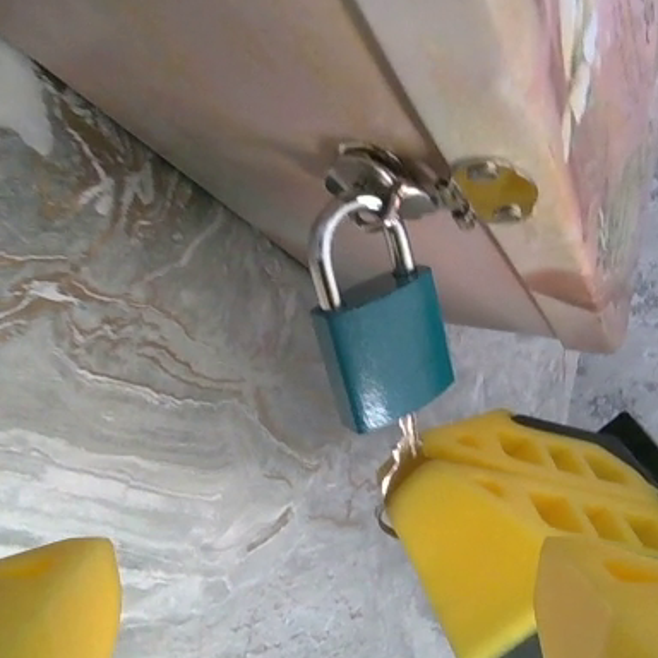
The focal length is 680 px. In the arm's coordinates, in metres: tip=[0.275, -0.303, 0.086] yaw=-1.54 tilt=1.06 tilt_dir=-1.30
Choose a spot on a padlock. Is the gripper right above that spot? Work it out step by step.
Padlock: at (382, 329)
Where the gripper would land: (3, 463)
Gap right in the picture ≈ 0.035 m
Gap up in the picture ≈ 0.026 m
Picture right, in the arm's axes = (cos(yaw), sin(yaw)) = (cos(-1.54), sin(-1.54)) = (0.031, -1.000)
Picture up, in the arm's axes = (-sin(yaw), cos(yaw)) = (1.000, 0.031)
Move = gap right × picture right + gap up × picture up = 0.035 × (0.031, -1.000) + 0.026 × (1.000, 0.031) = (0.027, -0.034) m
Goal = tip + move = (0.275, -0.303) + (0.027, -0.034) = (0.302, -0.337) m
Distance to move = √(0.027² + (-0.034)²) = 0.043 m
Lined up (within 0.02 m)? 0.043 ≥ 0.02, so no
